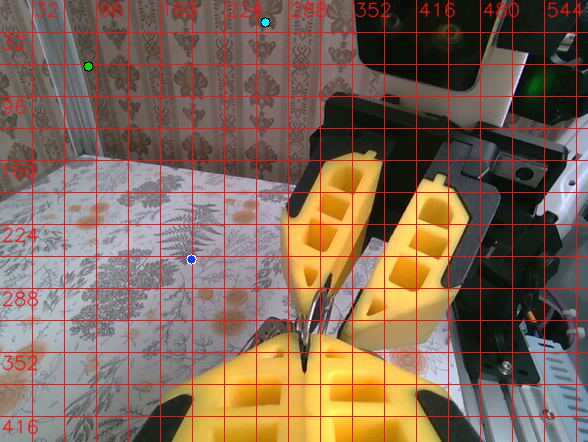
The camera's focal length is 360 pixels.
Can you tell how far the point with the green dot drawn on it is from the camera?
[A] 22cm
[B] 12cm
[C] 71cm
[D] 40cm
C
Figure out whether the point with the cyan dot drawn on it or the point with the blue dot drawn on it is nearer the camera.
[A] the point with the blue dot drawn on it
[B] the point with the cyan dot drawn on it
A
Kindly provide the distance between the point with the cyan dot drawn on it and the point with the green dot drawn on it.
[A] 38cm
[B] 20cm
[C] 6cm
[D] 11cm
A
